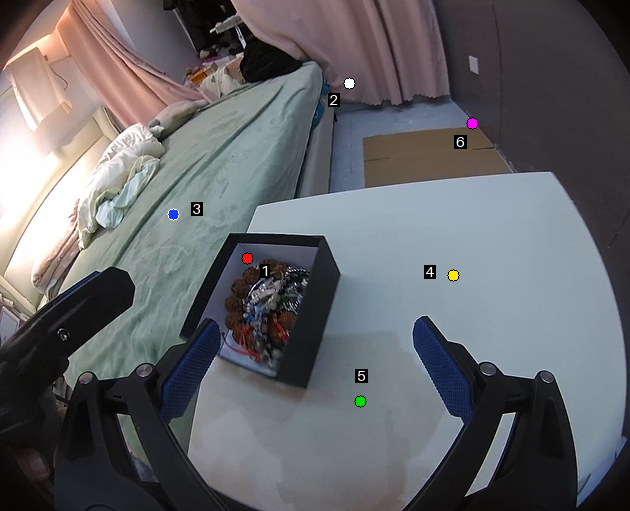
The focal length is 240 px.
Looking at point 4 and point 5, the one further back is point 4.
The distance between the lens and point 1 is twenty-five centimetres.
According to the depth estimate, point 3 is forty-six centimetres from the camera.
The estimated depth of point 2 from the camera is one hundred twenty-nine centimetres.
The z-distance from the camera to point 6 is one hundred three centimetres.
